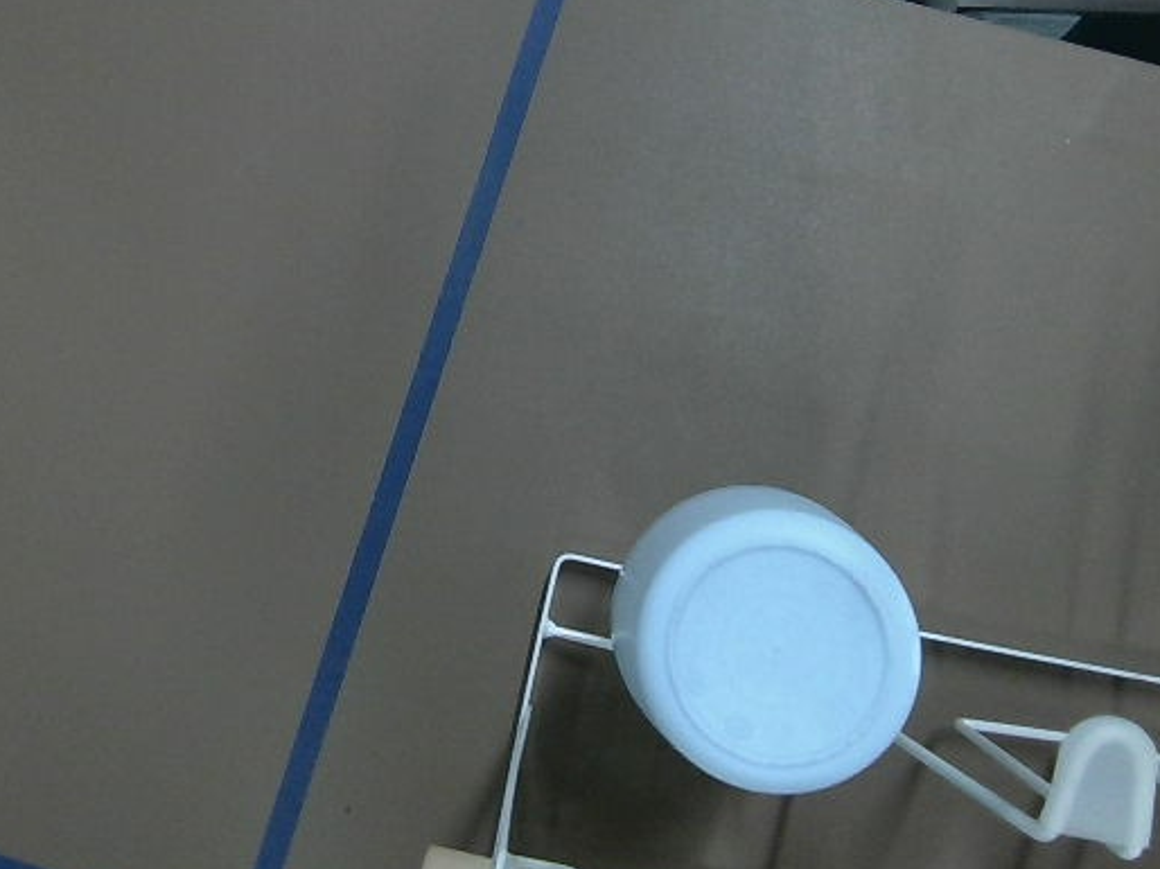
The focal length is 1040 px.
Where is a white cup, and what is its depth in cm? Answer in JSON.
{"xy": [766, 630], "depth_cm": 21.3}
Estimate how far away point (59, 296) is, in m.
0.39
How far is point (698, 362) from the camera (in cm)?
38.2
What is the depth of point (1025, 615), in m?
0.37
